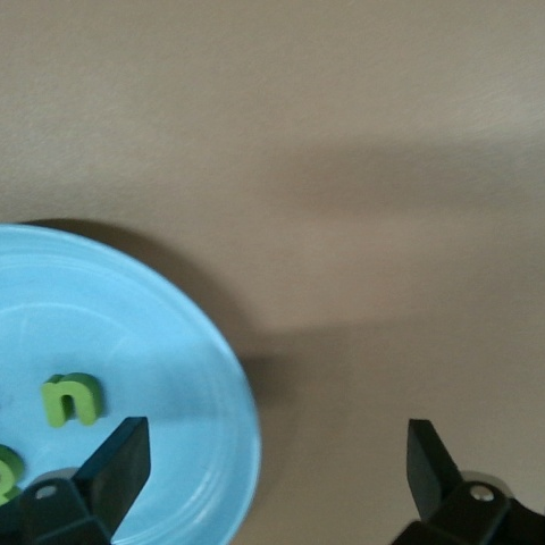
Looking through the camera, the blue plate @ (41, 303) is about 201 millimeters away.
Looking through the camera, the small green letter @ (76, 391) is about 203 millimeters away.
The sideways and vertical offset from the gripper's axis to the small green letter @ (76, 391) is 96 millimeters left and 6 millimeters up.
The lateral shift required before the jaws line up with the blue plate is 111 millimeters left.
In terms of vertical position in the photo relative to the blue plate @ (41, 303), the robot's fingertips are further down.
